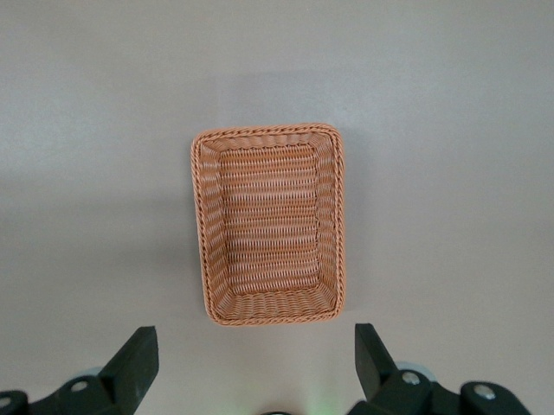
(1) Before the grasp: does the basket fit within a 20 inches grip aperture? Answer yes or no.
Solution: yes
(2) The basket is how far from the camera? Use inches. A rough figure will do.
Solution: 24
